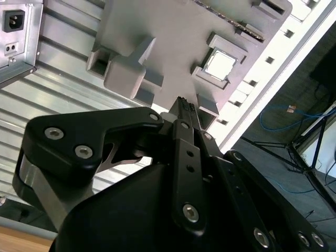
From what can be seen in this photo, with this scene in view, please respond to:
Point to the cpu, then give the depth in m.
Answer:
(220, 65), 0.289 m

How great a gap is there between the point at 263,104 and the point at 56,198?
0.339 metres

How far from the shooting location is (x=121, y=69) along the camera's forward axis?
170 mm

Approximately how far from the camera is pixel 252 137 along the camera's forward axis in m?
1.407

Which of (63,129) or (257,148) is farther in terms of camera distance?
(257,148)

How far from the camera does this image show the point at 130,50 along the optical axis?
0.298 m

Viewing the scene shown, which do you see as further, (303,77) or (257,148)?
(257,148)

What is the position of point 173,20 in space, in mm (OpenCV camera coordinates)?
(8, -138, 274)

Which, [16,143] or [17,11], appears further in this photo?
[16,143]

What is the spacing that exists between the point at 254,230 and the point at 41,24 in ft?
1.141

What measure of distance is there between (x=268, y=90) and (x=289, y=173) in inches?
59.32

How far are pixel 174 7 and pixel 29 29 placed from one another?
7.89 inches

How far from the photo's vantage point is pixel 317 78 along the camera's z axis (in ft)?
3.734

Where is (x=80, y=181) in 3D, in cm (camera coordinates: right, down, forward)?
(-3.0, 2.0, 7.2)

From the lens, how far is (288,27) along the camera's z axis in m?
0.278

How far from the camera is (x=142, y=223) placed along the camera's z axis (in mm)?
62

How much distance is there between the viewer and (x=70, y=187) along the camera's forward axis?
2.84 inches

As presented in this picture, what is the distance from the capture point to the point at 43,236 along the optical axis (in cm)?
85.1
